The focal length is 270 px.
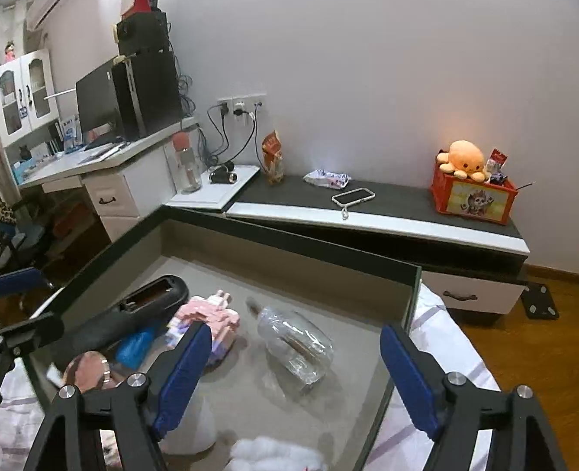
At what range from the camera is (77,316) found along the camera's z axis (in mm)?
197

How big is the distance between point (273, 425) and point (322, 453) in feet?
0.124

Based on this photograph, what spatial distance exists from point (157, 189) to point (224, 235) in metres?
0.914

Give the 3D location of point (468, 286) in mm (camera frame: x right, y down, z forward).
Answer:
(658, 174, 813)

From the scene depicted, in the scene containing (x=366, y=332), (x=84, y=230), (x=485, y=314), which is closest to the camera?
(x=366, y=332)

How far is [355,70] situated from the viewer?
2.906 feet

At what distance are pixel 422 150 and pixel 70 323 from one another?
3.927 ft

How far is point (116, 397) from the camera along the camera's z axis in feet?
0.184

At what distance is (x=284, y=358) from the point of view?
0.538 ft

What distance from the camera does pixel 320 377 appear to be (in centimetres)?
15.8

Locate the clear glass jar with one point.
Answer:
(295,341)

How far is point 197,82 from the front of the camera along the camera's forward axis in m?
1.077

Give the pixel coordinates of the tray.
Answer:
(408, 298)

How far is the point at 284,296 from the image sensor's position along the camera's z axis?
23.2 cm

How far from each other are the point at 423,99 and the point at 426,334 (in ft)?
3.309

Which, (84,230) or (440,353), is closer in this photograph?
(440,353)

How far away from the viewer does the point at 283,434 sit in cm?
13.6

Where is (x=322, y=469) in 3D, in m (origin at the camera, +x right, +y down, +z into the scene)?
(0.016, 0.112, 0.092)

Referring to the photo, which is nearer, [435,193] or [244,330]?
[244,330]
